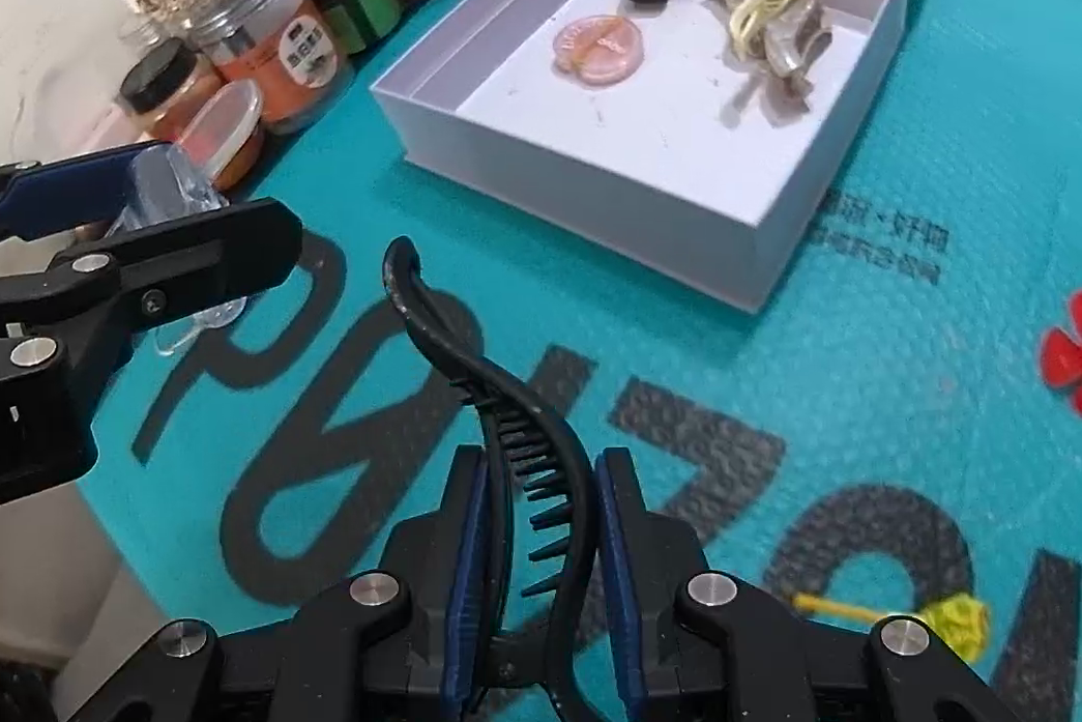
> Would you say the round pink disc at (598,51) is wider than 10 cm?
no
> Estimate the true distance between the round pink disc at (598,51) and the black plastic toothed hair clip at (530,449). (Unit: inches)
11.6 in
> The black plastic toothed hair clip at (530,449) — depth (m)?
0.115 m
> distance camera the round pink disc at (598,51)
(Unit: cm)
35.3 cm
